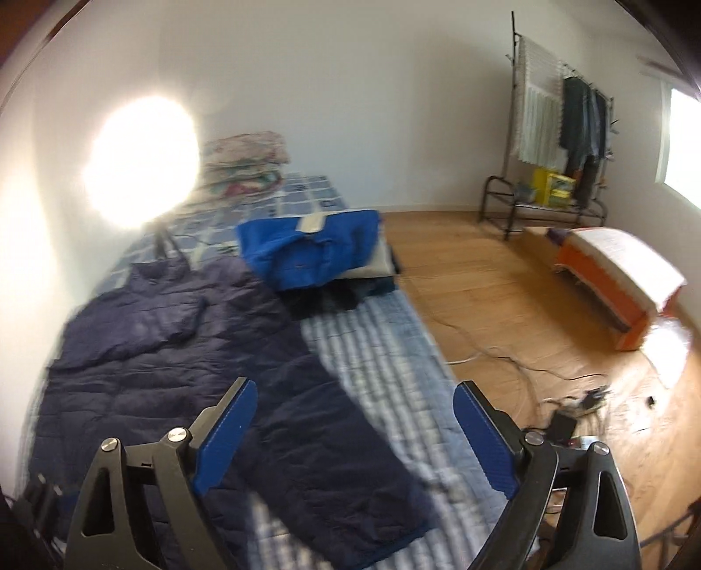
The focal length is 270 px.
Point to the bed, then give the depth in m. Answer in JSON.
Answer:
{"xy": [386, 351], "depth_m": 0.458}

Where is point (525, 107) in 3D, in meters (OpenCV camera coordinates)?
(1.182, -1.363, 1.233)

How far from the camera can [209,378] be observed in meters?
0.360

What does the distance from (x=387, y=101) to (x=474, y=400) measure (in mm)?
1930

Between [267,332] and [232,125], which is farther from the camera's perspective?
[232,125]

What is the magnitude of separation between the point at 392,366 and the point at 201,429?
38.1 centimetres

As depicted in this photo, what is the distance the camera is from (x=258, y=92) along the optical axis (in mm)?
1224

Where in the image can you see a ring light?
(140, 162)

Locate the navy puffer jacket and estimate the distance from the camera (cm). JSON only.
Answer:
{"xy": [145, 377], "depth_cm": 36.0}

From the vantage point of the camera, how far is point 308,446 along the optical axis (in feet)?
1.010

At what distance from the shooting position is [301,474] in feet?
0.915

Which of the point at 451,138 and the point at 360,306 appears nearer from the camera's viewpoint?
the point at 360,306

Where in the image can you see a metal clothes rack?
[514, 73]

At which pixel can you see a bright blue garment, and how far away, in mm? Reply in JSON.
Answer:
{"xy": [316, 250], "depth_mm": 535}

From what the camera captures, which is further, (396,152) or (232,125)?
(396,152)

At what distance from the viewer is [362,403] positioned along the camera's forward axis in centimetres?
37.7

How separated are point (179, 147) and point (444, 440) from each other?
86.5cm

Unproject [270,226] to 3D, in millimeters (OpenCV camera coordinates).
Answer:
(-198, -179, 597)

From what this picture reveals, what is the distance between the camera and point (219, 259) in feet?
1.932

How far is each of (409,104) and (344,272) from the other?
1.664 metres

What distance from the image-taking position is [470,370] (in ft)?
2.763

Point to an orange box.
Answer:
[614,298]

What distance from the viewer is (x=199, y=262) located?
71.8 centimetres
